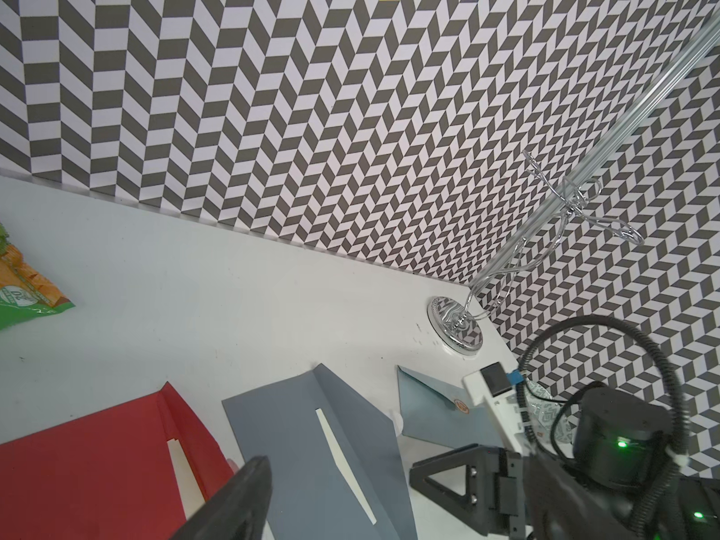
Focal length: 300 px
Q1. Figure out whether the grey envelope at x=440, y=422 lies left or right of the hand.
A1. For the grey envelope at x=440, y=422, it's right.

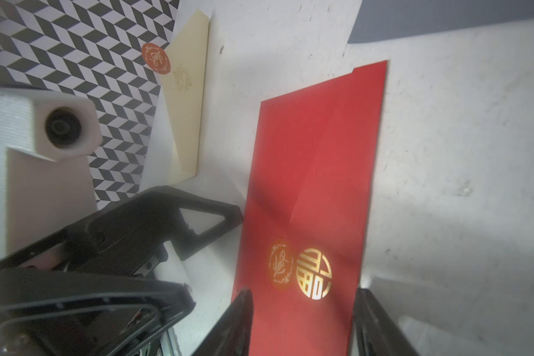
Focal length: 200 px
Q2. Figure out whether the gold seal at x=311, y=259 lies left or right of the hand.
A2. For the gold seal at x=311, y=259, it's right.

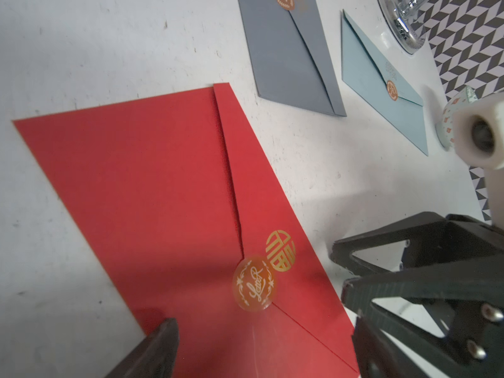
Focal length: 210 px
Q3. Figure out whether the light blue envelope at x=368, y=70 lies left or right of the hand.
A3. For the light blue envelope at x=368, y=70, it's right.

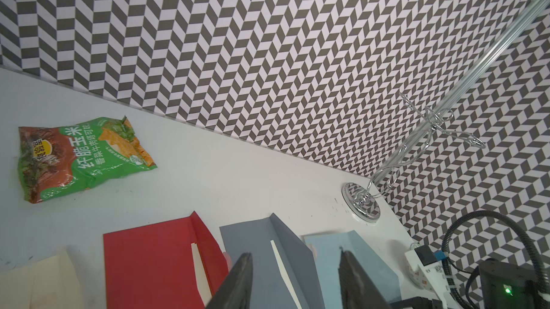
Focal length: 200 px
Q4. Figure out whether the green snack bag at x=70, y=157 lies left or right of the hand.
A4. For the green snack bag at x=70, y=157, it's left.

